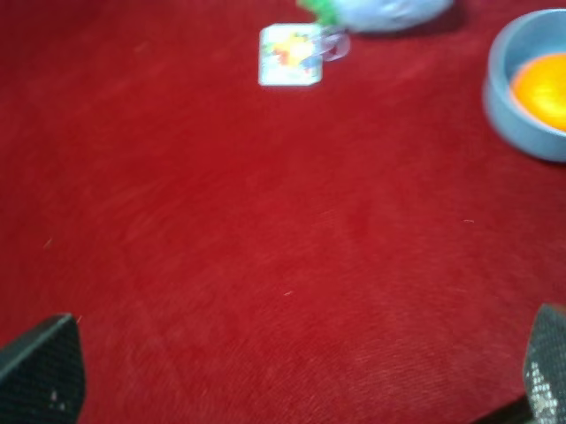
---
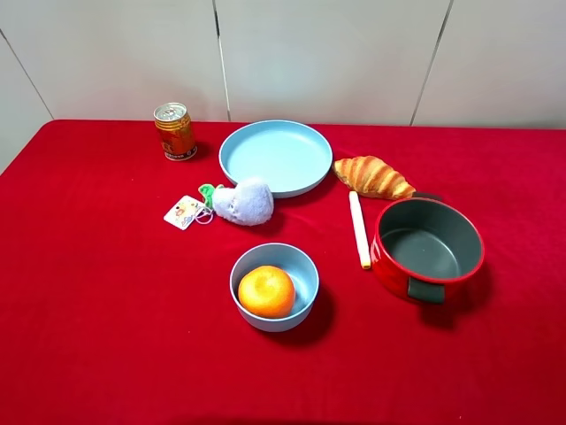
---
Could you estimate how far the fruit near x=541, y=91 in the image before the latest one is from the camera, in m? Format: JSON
{"estimate_m": 0.396}
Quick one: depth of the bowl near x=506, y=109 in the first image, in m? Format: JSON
{"estimate_m": 0.412}
